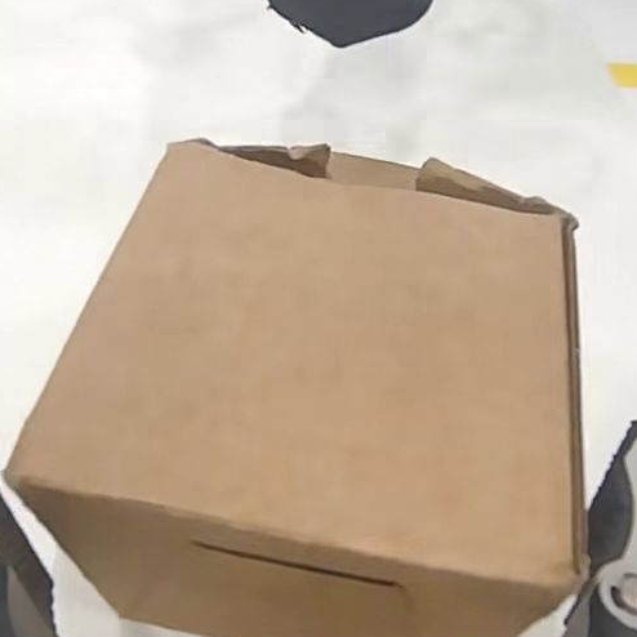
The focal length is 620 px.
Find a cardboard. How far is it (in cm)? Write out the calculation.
Pixel: (301, 428)
Edges: (67, 342), (581, 456)
Span in the image = √((581 − 67)² + (456 − 342)²) = 526 px
Real span ≈ 8.5 cm
Depth = focal length × real span / span in the image = 620 × 8.5 / 526 = 10.0 cm
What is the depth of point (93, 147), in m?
0.252
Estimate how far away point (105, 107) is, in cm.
26.8
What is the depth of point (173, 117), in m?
0.267
